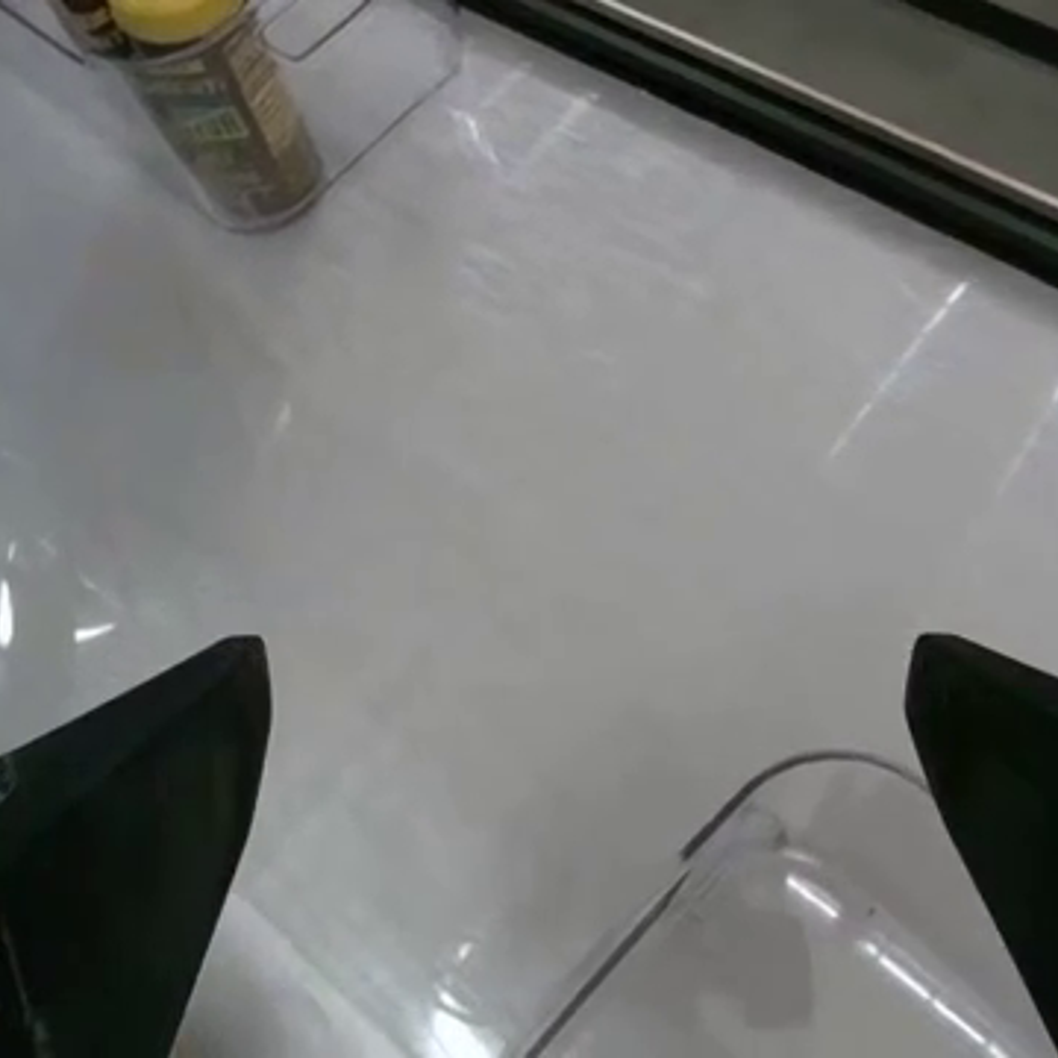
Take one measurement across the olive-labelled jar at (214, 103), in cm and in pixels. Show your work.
Real span ≈ 5.4 cm
Edge pixels: (160, 128), (280, 73)
Span in the image = √((280 − 160)² + (128 − 73)²) = 132 px
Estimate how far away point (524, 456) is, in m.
0.372
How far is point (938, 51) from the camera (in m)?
1.476
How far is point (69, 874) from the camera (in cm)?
6.6
